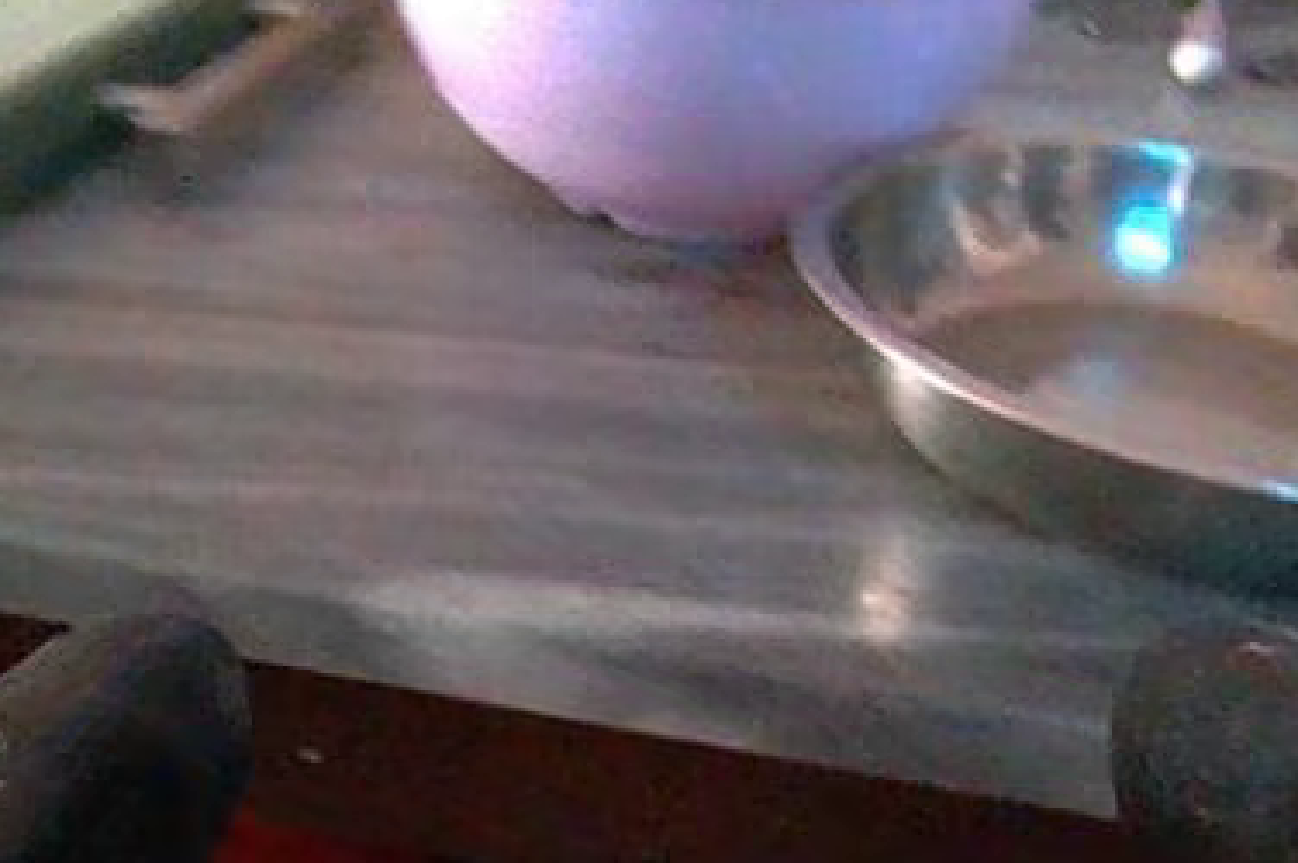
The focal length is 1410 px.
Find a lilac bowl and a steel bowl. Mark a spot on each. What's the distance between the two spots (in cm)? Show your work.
Lilac bowl: at (681, 25), depth ~ 24.9 cm
Steel bowl: at (1227, 371), depth ~ 26.0 cm
Difference in the image plane ~ 11.8 cm
Depth difference = 26.0 - 24.9 = 1.1 cm
Distance = sqrt(difference in the image plane**2 + depth difference**2) = sqrt(11.8**2 + 1.1**2) = 11.9 cm
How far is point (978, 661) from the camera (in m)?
0.203
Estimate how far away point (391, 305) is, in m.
0.275
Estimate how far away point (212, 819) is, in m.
0.094
